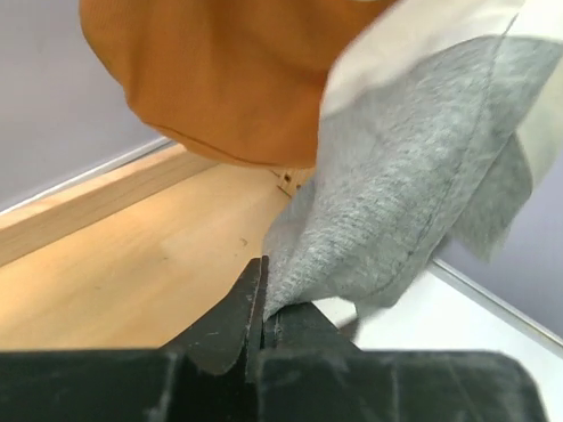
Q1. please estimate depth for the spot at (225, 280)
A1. Roughly 46.5 centimeters.

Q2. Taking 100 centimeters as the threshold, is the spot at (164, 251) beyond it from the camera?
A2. nope

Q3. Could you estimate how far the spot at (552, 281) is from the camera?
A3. 53.4 centimeters, roughly.

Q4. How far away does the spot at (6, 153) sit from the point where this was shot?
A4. 44.1 centimeters or so.

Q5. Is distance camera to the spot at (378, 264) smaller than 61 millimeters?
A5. nope

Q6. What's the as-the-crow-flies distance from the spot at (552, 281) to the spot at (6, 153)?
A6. Roughly 62.6 centimeters in a straight line.

